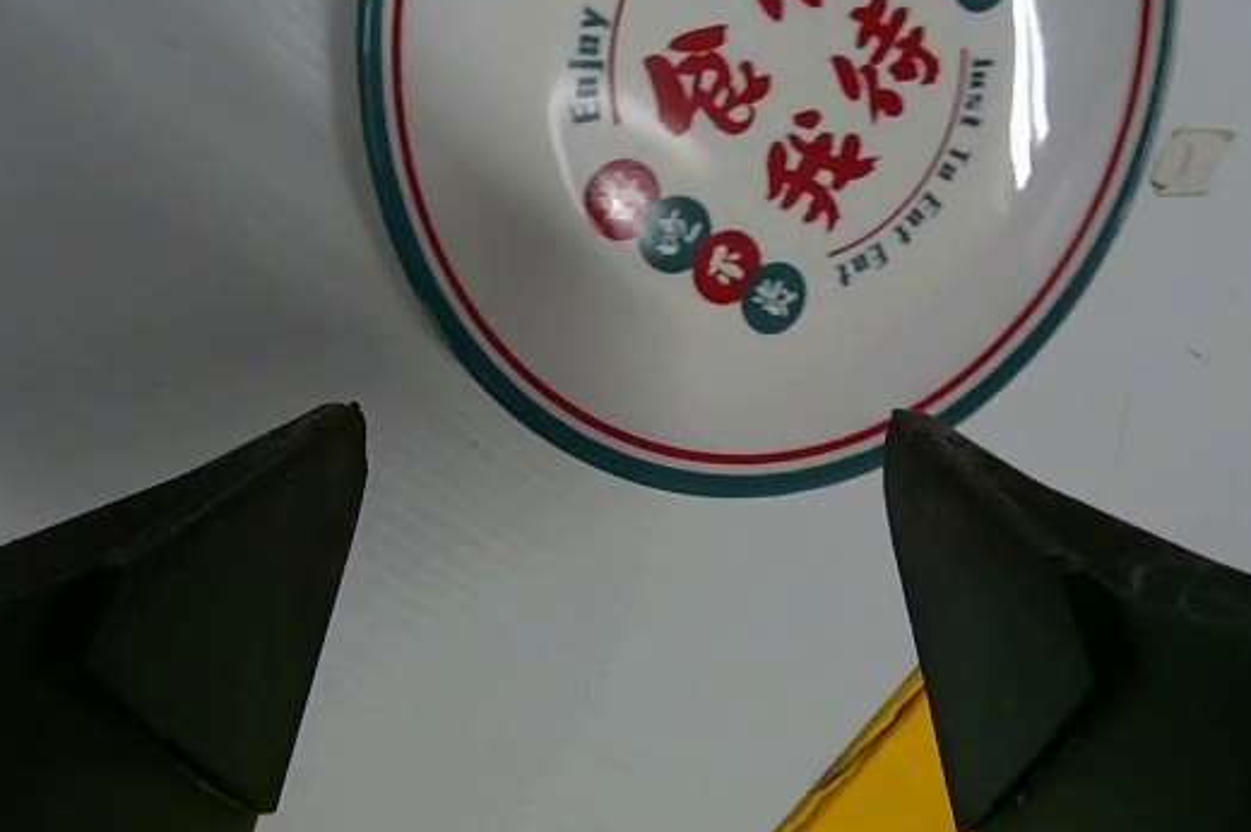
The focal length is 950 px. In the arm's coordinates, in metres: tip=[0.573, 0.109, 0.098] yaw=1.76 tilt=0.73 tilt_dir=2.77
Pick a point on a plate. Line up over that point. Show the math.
Plate: pixel (763, 39)
Going straight down, the gripper lands at: (498, 320)
Error right in the image ≈ 0.066 m
Error up in the image ≈ 0.060 m
Image right, in the arm's axes = (cos(yaw), sin(yaw)) = (cos(1.76), sin(1.76)) = (-0.188, 0.982)
Image up, in the arm's axes = (-sin(yaw), cos(yaw)) = (-0.982, -0.188)
Move = error right × image right + error up × image up = 0.066 × (-0.188, 0.982) + 0.060 × (-0.982, -0.188) = (-0.071, 0.054) m
Goal = tip + move = (0.573, 0.109) + (-0.071, 0.054) = (0.502, 0.163) m
Distance to move = √((-0.071)² + 0.054²) = 0.089 m
Lined up before moving (within 0.02 m)? 0.089 ≥ 0.02, so no
